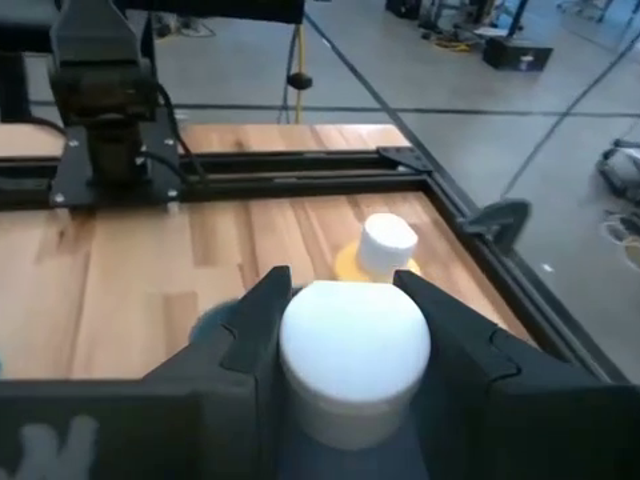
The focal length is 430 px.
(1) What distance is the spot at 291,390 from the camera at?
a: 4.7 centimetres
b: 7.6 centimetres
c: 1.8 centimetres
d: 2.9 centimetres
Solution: b: 7.6 centimetres
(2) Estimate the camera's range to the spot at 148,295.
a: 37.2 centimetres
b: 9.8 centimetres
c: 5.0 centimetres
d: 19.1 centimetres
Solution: a: 37.2 centimetres
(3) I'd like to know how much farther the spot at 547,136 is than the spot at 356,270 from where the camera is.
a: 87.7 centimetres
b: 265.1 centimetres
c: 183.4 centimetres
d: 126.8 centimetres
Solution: b: 265.1 centimetres
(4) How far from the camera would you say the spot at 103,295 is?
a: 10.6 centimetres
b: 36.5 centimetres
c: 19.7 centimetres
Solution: b: 36.5 centimetres
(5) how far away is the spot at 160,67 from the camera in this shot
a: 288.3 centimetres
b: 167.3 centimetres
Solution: a: 288.3 centimetres
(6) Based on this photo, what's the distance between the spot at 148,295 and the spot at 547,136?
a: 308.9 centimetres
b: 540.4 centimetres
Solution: a: 308.9 centimetres
